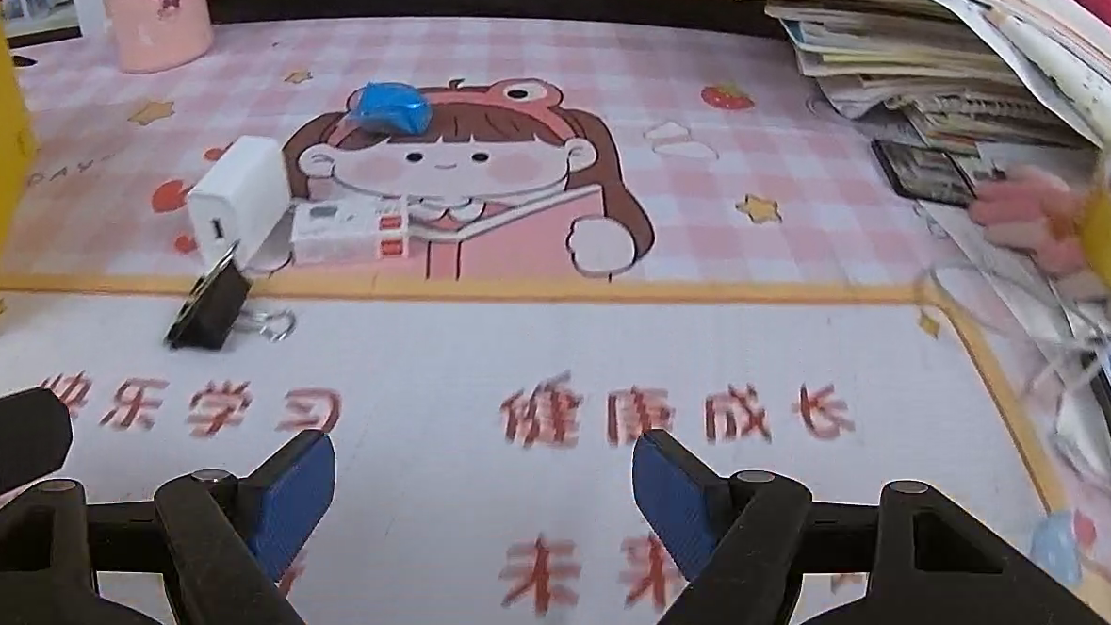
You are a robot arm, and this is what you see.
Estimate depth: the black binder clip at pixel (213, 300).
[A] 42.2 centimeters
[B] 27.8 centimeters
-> B
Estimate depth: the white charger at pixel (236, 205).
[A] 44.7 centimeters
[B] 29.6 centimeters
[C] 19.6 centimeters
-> B
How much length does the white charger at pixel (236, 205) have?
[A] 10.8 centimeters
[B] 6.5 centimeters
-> B
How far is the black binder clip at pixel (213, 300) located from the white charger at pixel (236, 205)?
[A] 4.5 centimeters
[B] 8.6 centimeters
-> A
